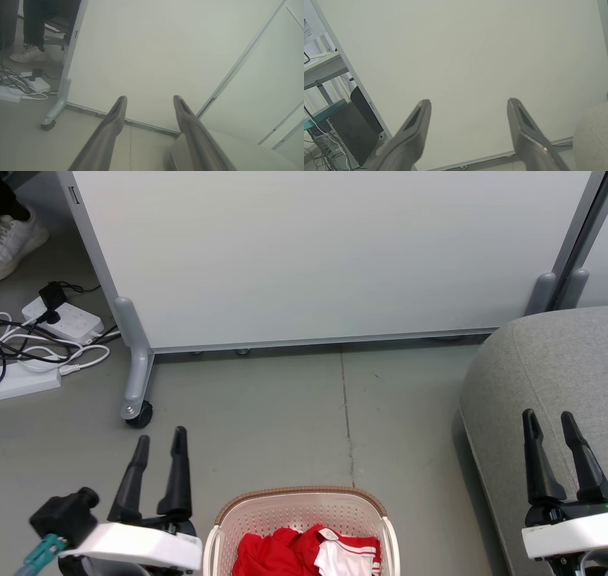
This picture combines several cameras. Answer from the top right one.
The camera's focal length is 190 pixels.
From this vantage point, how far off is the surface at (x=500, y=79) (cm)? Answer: 72.8 centimetres
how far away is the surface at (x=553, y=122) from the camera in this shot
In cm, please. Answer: 75.4 centimetres
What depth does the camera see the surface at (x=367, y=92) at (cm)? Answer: 84.3 centimetres
